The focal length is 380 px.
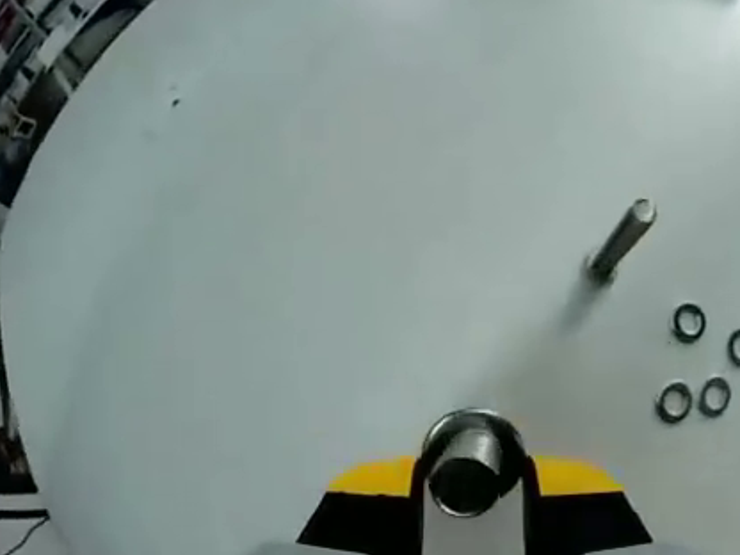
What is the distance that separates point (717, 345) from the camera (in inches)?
4.52

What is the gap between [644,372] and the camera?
0.126 metres

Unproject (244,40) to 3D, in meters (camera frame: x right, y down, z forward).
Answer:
(-0.137, -0.225, 0.302)

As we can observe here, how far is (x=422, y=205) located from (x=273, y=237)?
0.086 m

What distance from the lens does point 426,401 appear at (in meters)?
0.156

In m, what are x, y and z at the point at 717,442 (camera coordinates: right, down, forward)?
(0.151, 0.076, 0.103)

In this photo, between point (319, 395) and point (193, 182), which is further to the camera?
point (193, 182)

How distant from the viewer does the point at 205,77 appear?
302 millimetres

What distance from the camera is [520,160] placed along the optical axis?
0.568ft

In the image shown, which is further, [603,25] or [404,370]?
[603,25]

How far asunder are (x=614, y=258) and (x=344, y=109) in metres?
0.179

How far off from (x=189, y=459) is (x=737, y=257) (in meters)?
0.325

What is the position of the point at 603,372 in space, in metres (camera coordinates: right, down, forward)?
(0.097, 0.041, 0.133)

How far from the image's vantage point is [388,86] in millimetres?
216

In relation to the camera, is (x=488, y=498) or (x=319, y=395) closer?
(x=488, y=498)

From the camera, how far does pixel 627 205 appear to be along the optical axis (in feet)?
0.487

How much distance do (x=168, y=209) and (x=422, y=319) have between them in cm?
21.2

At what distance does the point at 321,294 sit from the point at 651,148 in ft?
0.627

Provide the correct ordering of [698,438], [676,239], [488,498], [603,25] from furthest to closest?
[603,25]
[676,239]
[698,438]
[488,498]

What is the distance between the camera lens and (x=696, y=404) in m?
0.112

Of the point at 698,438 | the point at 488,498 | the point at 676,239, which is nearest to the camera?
the point at 488,498

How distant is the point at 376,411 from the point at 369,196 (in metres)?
0.107

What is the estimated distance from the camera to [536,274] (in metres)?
0.155
